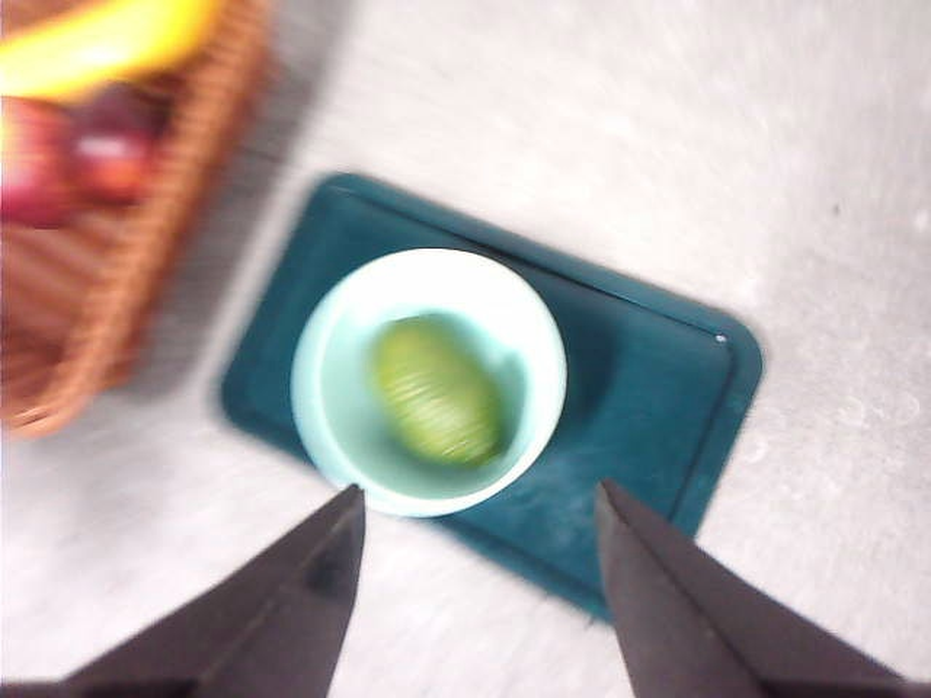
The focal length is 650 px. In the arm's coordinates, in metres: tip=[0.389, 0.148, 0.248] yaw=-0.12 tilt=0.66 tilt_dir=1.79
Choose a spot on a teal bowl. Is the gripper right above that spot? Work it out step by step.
Teal bowl: pixel (329, 420)
Where the gripper would land: (581, 510)
Error right in the picture ≈ -0.111 m
Error up in the picture ≈ 0.039 m
Picture right, in the arm's axes = (cos(yaw), sin(yaw)) = (cos(-0.12), sin(-0.12)) = (0.993, -0.120)
Picture up, in the arm's axes = (-sin(yaw), cos(yaw)) = (0.120, 0.993)
Move = error right · picture right + error up · picture up = -0.111 · (0.993, -0.120) + 0.039 · (0.120, 0.993) = (-0.106, 0.052) m
Goal = tip + move = (0.389, 0.148) + (-0.106, 0.052) = (0.283, 0.200) m
Distance to move = √((-0.106)² + 0.052²) = 0.118 m
Lined up (within 0.02 m)? 0.118 ≥ 0.02, so no
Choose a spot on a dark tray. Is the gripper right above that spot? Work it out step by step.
Dark tray: pixel (653, 393)
Where the gripper would land: (581, 510)
Error right in the picture ≈ 0.038 m
Error up in the picture ≈ 0.057 m
Picture right, in the arm's axes = (cos(yaw), sin(yaw)) = (cos(-0.12), sin(-0.12)) = (0.993, -0.120)
Picture up, in the arm's axes = (-sin(yaw), cos(yaw)) = (0.120, 0.993)
Move = error right · picture right + error up · picture up = 0.038 · (0.993, -0.120) + 0.057 · (0.120, 0.993) = (0.045, 0.052) m
Goal = tip + move = (0.389, 0.148) + (0.045, 0.052) = (0.434, 0.200) m
Distance to move = √(0.045² + 0.052²) = 0.069 m
Lined up (within 0.02 m)? 0.069 ≥ 0.02, so no
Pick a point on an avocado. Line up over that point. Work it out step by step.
Avocado: pixel (437, 390)
Where the gripper would land: (581, 510)
Error right in the picture ≈ -0.059 m
Error up in the picture ≈ 0.051 m
Picture right, in the arm's axes = (cos(yaw), sin(yaw)) = (cos(-0.12), sin(-0.12)) = (0.993, -0.120)
Picture up, in the arm's axes = (-sin(yaw), cos(yaw)) = (0.120, 0.993)
Move = error right · picture right + error up · picture up = -0.059 · (0.993, -0.120) + 0.051 · (0.120, 0.993) = (-0.052, 0.058) m
Goal = tip + move = (0.389, 0.148) + (-0.052, 0.058) = (0.337, 0.206) m
Distance to move = √((-0.052)² + 0.058²) = 0.078 m
Already lined up (within 0.02 m)? 0.078 ≥ 0.02, so no
